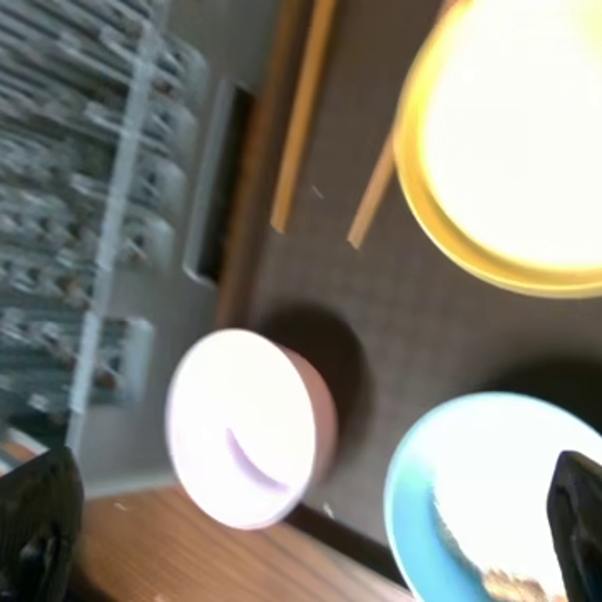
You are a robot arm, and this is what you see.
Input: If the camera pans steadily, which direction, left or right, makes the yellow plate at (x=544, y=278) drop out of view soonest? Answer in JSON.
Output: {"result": "left"}
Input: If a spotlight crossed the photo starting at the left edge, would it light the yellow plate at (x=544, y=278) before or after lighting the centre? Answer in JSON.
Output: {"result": "after"}
